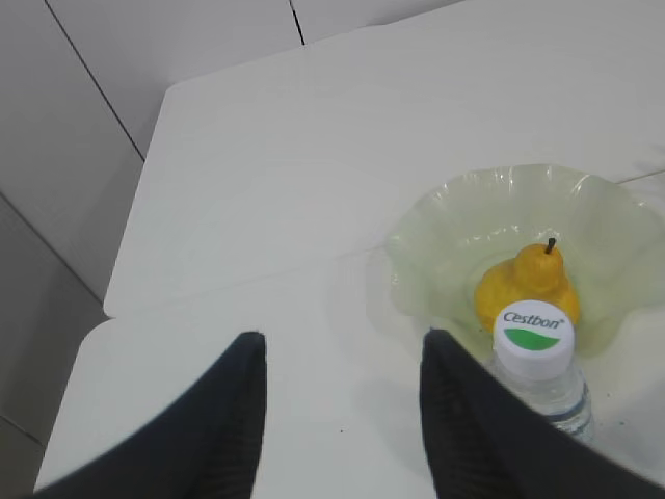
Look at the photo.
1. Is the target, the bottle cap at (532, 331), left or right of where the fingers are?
I'd say right.
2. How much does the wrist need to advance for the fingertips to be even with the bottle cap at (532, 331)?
3 inches.
